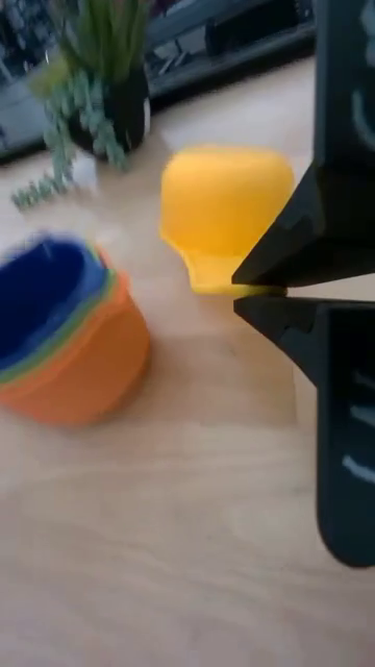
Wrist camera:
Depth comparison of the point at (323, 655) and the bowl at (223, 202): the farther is the bowl at (223, 202).
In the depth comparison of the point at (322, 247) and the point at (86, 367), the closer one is the point at (322, 247).
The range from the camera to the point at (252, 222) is 13 centimeters.
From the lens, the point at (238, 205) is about 13 centimeters away.
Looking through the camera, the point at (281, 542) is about 11 centimeters away.
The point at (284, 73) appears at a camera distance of 30 centimeters.
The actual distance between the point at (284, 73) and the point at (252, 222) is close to 26 centimeters.
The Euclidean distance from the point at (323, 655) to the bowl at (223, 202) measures 15 centimeters.
